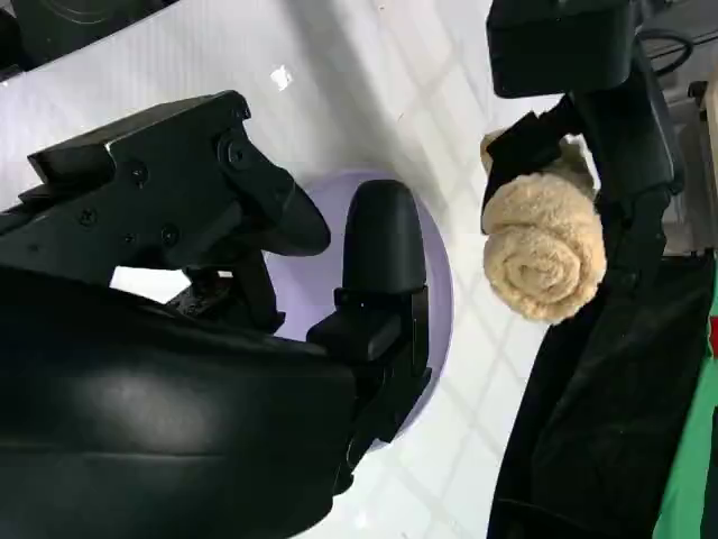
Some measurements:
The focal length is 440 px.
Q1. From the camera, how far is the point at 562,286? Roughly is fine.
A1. Roughly 0.20 m from the viewpoint.

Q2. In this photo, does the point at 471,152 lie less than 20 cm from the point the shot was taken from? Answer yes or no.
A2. no

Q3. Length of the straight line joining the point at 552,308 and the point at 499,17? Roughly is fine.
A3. They're about 0.13 m apart.

